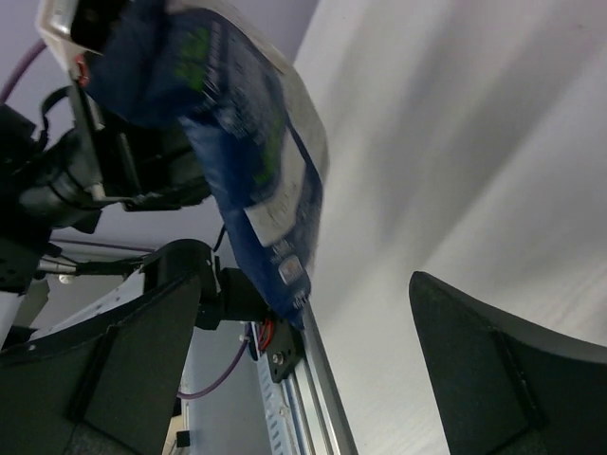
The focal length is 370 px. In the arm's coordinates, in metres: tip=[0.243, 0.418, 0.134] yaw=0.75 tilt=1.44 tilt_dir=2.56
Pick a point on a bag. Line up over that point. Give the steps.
Bag: pixel (186, 61)
Where the gripper would land: (496, 309)
Gap right in the image ~ 0.031 m (as if seen from straight overhead; perspective puts the point's pixel left of the landing spot)
Gap up in the image ~ 0.058 m
Image right, in the arm's axes = (cos(yaw), sin(yaw)) = (cos(0.75), sin(0.75)) = (0.732, 0.682)
Image up, in the arm's axes = (-sin(yaw), cos(yaw)) = (-0.682, 0.732)
Move = gap right * image right + gap up * image up = 0.031 * (0.732, 0.682) + 0.058 * (-0.682, 0.732) = (-0.017, 0.064) m
Goal = tip + move = (0.243, 0.418) + (-0.017, 0.064) = (0.226, 0.482) m
Distance to move = sqrt((-0.017)**2 + 0.064**2) = 0.066 m
Lined up before the move (within 0.02 m)? 0.066 >= 0.02, so no
